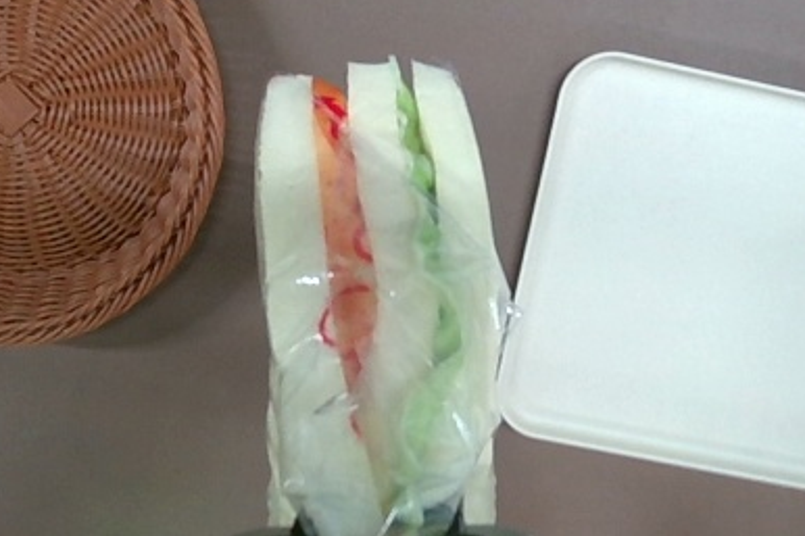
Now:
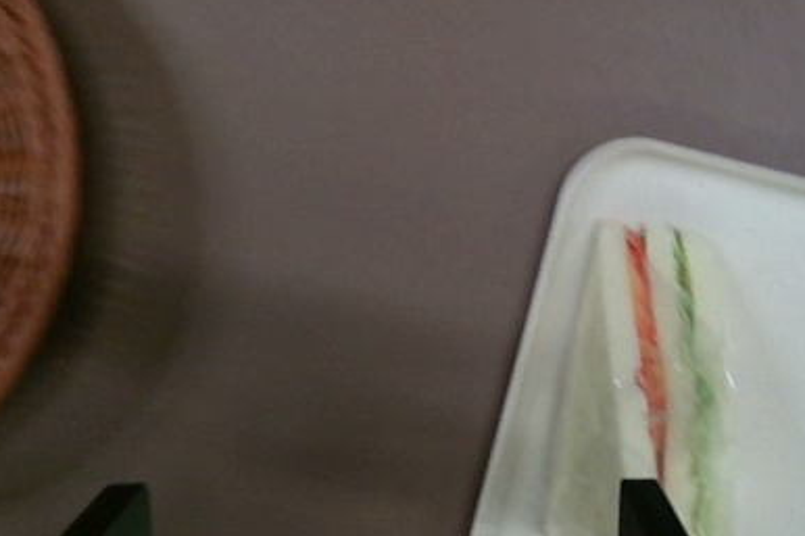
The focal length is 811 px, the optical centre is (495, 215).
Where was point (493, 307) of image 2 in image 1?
[513, 173]
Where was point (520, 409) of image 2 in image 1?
[536, 240]
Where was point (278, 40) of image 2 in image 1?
out of view
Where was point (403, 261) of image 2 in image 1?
hidden
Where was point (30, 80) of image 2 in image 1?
[183, 31]
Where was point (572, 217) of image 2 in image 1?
[566, 108]
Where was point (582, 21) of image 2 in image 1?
out of view
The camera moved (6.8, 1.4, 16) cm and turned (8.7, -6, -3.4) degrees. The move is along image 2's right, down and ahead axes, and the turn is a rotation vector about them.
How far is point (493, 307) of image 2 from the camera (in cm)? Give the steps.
In image 1: (513, 173)
Lens distortion: small
Corrected for the turn = (513, 173) rotated by (-8.7, 6, 3.4) degrees = (598, 300)
Disparity in x = 598 - 493 = 105 px
Pixels from centre = 598 - 495 = 103 px
Depth = (focal length * move right - pixels from centre * move ahead) / disparity = (811 * 6.8 - 103 * 16) / 105 = (5514.8 - 1648) / 105 = 3866.8 / 105 = 36.8 cm
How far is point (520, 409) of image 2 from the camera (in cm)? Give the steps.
In image 1: (536, 240)
Lens distortion: small
Corrected for the turn = (536, 240) rotated by (-8.7, 6, 3.4) degrees = (618, 371)
Disparity in x = 618 - 520 = 98 px
Pixels from centre = 618 - 495 = 123 px
Depth = (focal length * move right - pixels from centre * move ahead) / disparity = (811 * 6.8 - 123 * 16) / 98 = (5514.8 - 1968) / 98 = 3546.8 / 98 = 36.2 cm
